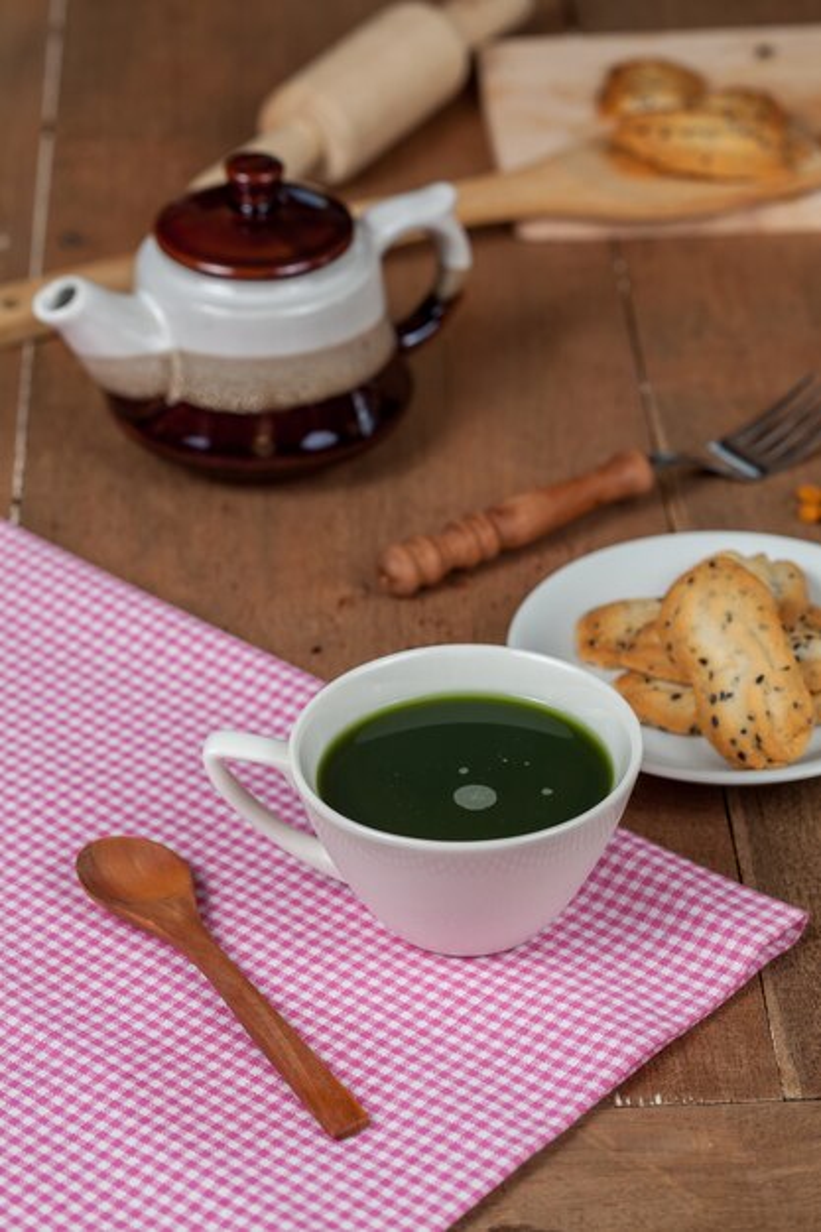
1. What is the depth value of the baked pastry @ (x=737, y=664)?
Around 894 mm.
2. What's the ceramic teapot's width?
Around 137 mm.
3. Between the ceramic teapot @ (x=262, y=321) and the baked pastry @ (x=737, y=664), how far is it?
Around 233 mm.
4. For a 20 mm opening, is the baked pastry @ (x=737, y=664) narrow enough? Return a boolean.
False
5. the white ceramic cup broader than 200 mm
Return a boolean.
False
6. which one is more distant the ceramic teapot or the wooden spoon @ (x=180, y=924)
The ceramic teapot.
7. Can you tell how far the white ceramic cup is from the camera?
Around 792 mm.
